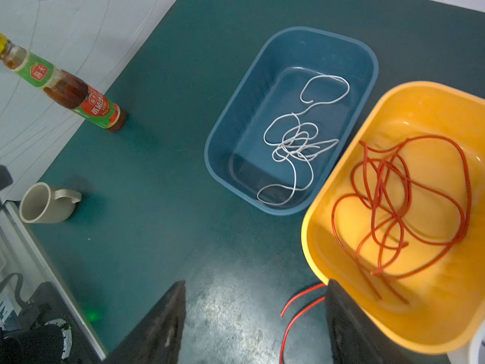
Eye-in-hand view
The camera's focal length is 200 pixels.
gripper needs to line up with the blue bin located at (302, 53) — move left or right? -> right
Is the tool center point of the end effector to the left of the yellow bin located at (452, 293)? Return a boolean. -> true
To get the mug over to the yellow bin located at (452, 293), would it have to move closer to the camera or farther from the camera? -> closer
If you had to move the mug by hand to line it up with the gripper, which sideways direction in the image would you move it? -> right
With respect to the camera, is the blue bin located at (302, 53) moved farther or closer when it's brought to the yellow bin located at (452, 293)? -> closer
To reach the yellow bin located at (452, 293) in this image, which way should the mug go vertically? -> down
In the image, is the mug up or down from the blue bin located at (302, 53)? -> down
